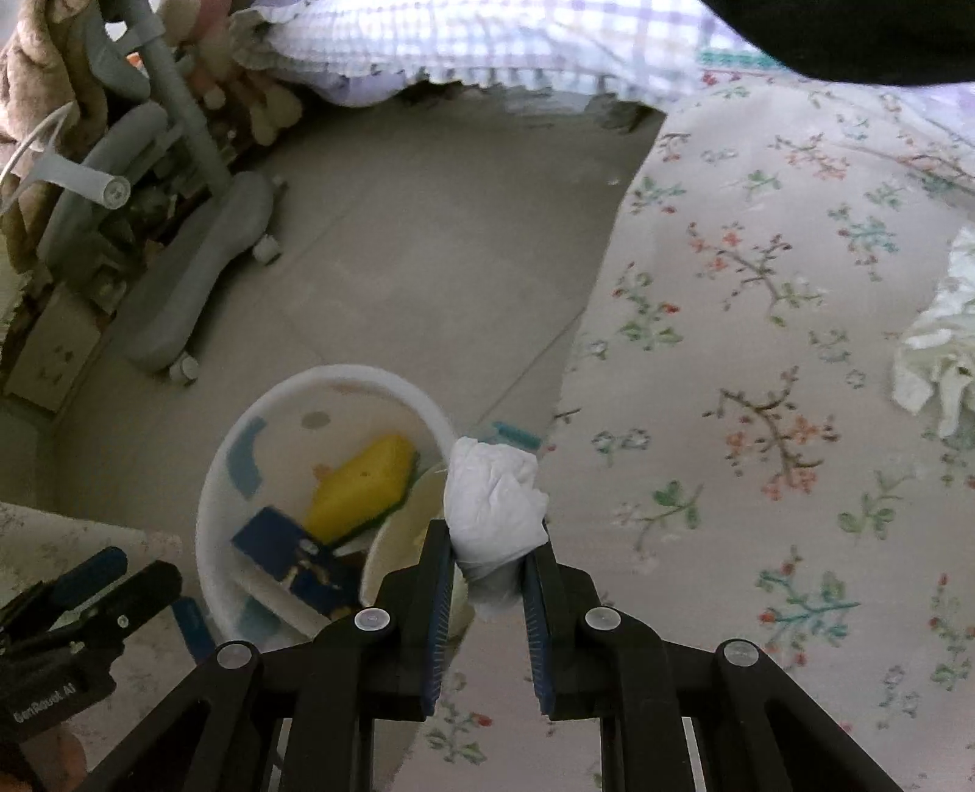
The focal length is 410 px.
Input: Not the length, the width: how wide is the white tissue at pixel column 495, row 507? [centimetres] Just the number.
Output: 2.5
